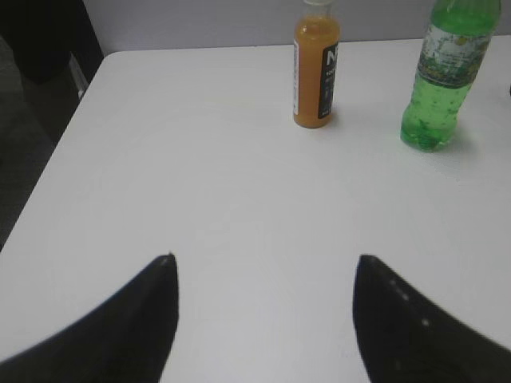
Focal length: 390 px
### What planar nudge makes the fingers point straight at the sprite bottle seen at (461, 25)? Give it in millimeters. Reply in plain English.
In the plane normal to the approach direction, the tool must move to align with the sprite bottle seen at (461, 25) by 174 mm to the right and 78 mm up.

